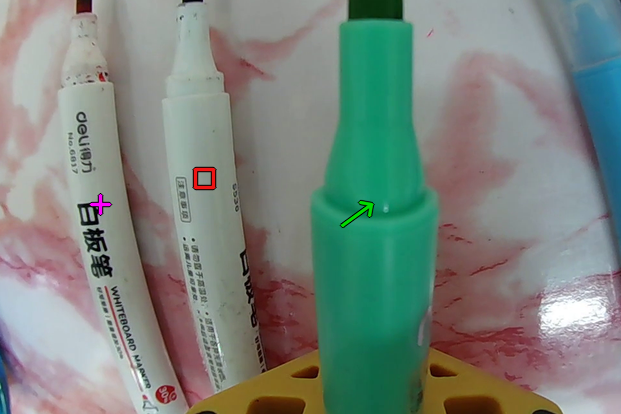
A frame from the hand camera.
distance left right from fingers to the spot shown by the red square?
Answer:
Relative to the jaws, the side-to-side position of the spot shown by the red square is 1.1 inches left.
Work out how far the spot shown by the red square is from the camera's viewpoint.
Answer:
The distance from the camera to the spot shown by the red square comes out to 3.2 inches.
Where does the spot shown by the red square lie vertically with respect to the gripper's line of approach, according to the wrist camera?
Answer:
Looking through the wrist camera, the vertical separation between the gripper's forward line and the spot shown by the red square is 1.6 inches up.
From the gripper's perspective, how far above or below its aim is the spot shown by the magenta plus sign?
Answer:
Viewed through the wrist-mounted camera, the spot shown by the magenta plus sign is displaced vertically from the gripper's boresight by 1.2 inches up.
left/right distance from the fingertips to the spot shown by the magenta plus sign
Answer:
Relative to the jaws, the side-to-side position of the spot shown by the magenta plus sign is 2.3 inches left.
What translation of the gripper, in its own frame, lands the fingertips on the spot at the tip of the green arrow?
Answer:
I can touch the spot at the tip of the green arrow with my fingertips by moving 0.2 inches right, 2.3 inches up and 1.0 inches back.
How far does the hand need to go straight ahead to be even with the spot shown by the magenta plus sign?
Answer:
Moving straight along its axis, the tool tip reaches the level of the spot shown by the magenta plus sign after 0.5 inches.
